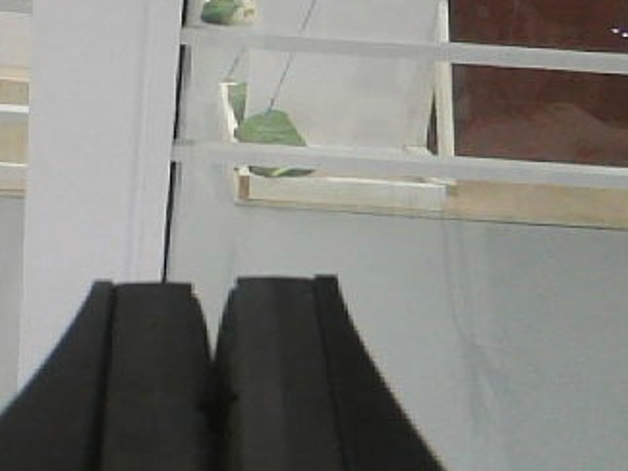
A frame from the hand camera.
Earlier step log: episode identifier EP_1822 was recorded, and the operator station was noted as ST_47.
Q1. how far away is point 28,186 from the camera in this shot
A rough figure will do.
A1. 49 cm from the camera.

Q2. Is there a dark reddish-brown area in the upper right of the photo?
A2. Yes, there is a dark reddish-brown area in the upper right.

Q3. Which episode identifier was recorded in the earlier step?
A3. EP_1822

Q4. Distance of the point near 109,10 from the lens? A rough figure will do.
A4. It's roughly 46 cm from the lens.

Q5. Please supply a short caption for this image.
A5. Dark gripper facing a pale, white-barred surface

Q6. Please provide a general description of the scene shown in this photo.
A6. Two dark gripper fingers rise from the bottom of the view in front of a pale grey surface. Beyond them are a broad white vertical strip on the left and white horizontal bars across the upper part. Green leaf-like shapes, light edging and a dark reddish-brown area are visible around the bars.

